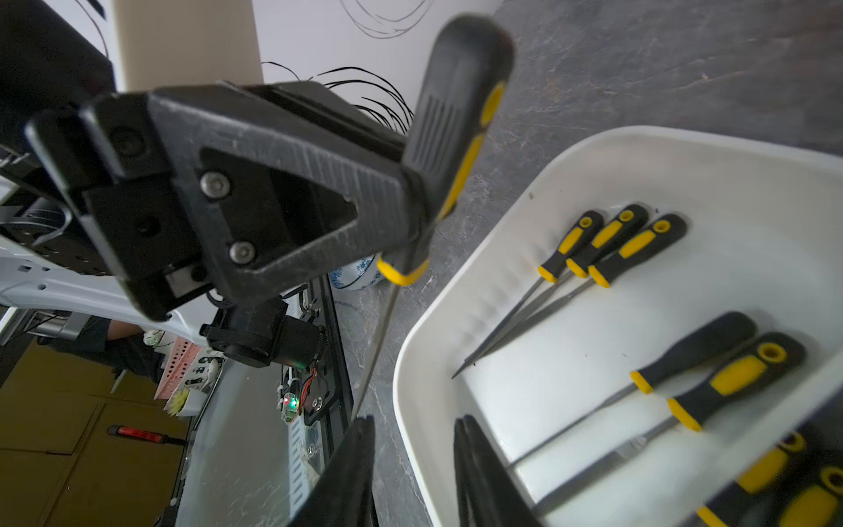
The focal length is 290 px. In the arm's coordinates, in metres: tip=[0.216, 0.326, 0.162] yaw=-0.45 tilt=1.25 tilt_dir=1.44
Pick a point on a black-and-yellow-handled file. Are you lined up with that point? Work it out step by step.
Black-and-yellow-handled file: pixel (742, 370)
Where the gripper would land, going straight down: (579, 469)
Offset right in the image: about 0.091 m
Offset up in the image: about 0.032 m
Image right, in the arm's axes = (cos(yaw), sin(yaw)) = (cos(-0.45), sin(-0.45)) = (0.900, -0.435)
Image up, in the arm's axes = (-sin(yaw), cos(yaw)) = (0.435, 0.900)
Move = offset right * image right + offset up * image up = 0.091 * (0.900, -0.435) + 0.032 * (0.435, 0.900) = (0.096, -0.011) m
New position = tip + move = (0.216, 0.326) + (0.096, -0.011) = (0.312, 0.315) m
Length of the move = sqrt(0.096^2 + (-0.011)^2) = 0.097 m
Lined up (within 0.02 m)? 0.097 >= 0.02, so no
